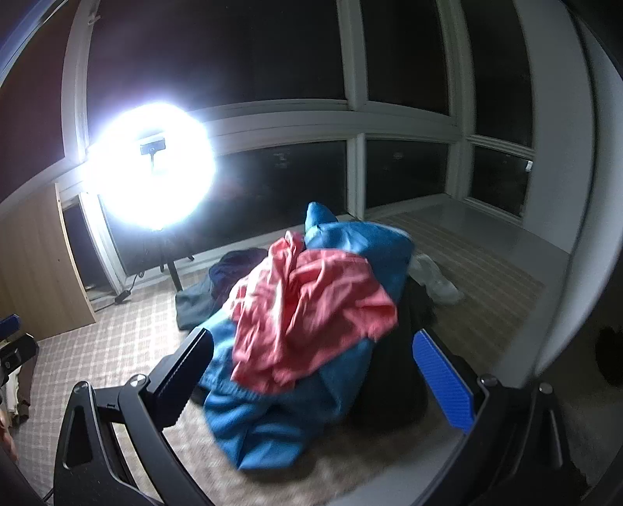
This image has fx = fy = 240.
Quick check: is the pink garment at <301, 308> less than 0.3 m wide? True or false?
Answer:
true
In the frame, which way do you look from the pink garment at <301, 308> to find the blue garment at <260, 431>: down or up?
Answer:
down
